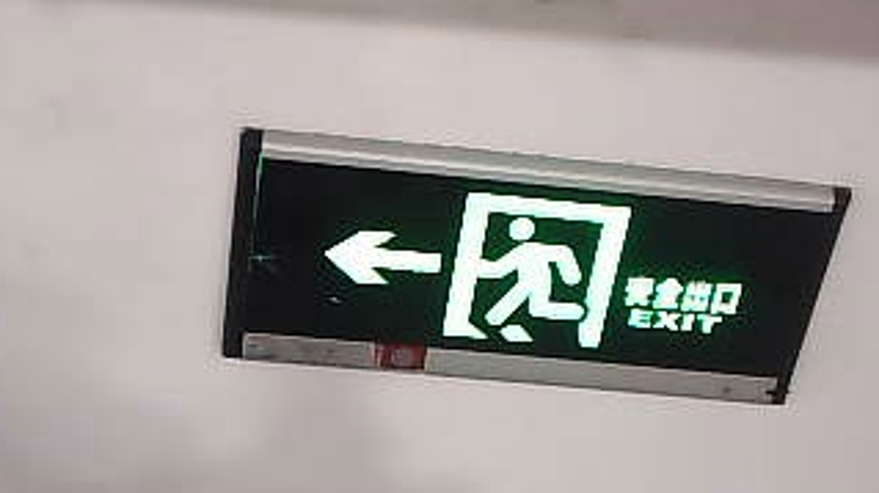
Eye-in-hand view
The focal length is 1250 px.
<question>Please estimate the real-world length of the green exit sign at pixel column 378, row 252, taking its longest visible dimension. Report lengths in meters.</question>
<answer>0.385</answer>
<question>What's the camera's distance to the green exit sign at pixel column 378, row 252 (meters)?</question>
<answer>0.792</answer>
